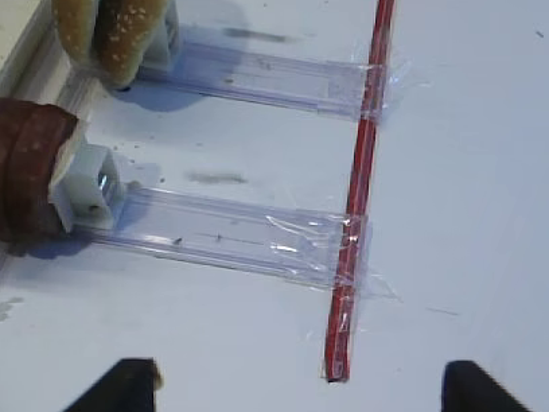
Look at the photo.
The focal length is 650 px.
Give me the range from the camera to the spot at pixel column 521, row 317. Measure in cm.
Its depth is about 30.5 cm.
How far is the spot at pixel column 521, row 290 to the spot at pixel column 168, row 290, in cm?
The distance is about 16.9 cm.
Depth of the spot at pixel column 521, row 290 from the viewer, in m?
It's roughly 0.314 m from the lens.
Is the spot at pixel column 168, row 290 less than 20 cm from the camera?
No.
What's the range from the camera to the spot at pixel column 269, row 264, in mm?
Close to 319 mm.
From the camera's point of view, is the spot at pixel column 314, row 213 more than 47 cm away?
No.
